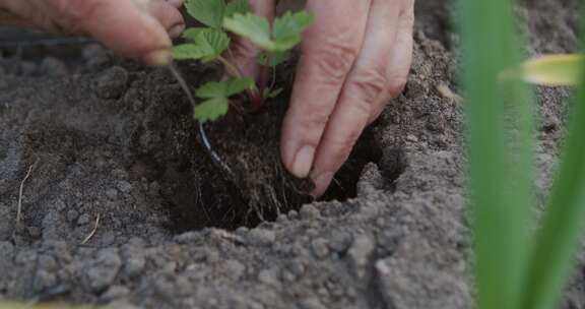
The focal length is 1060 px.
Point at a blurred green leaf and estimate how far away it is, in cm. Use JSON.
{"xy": [264, 34], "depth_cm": 49.6}
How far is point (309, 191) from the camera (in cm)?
57.2
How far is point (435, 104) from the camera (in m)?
0.607
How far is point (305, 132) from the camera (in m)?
0.549
